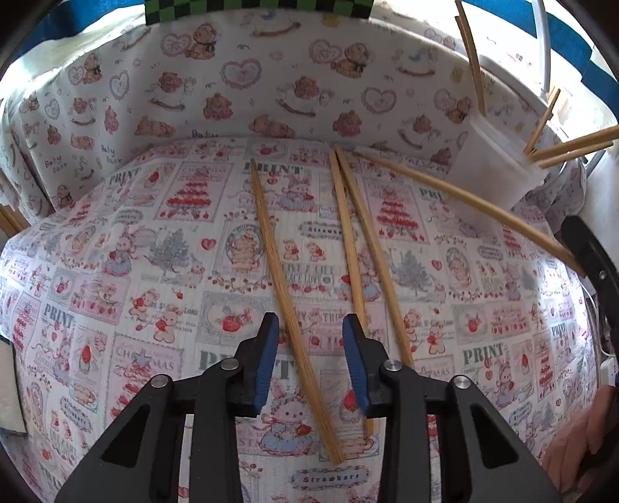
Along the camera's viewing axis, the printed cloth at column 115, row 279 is 5 inches out.
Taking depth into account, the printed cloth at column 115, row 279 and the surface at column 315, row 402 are 6 inches apart.
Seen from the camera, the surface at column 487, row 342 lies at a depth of 6 inches.
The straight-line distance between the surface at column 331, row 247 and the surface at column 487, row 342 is 6 inches.
